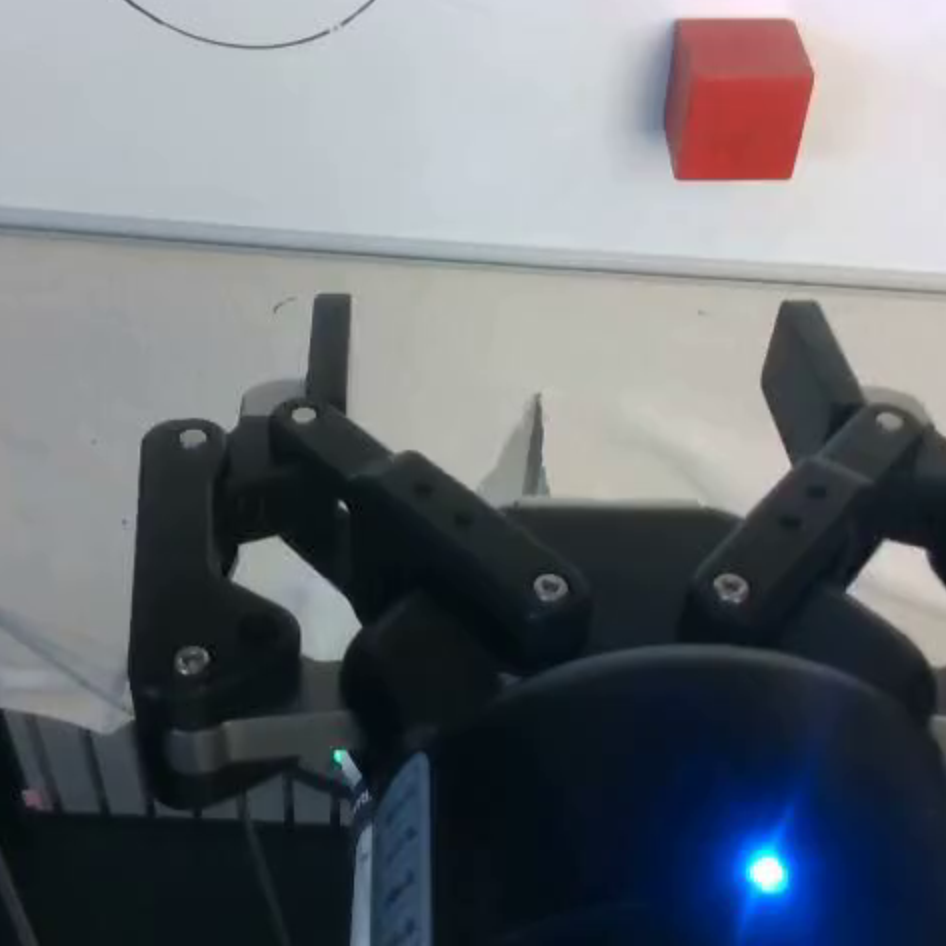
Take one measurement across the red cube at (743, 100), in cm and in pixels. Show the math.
Real size ≈ 6.3 cm
Endpoints: (665, 100), (811, 100)
Apparent size = 811 - 665 = 146 px
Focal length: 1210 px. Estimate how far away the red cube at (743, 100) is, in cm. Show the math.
Distance = focal length × real size / apparent size = 1210 × 6.3 / 146 = 52.2 cm
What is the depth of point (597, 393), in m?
0.696
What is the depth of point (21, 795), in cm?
106.3
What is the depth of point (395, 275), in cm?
63.7
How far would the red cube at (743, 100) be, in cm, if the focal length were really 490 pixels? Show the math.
Distance = focal length × real size / apparent size = 490 × 6.3 / 146 = 21.1 cm
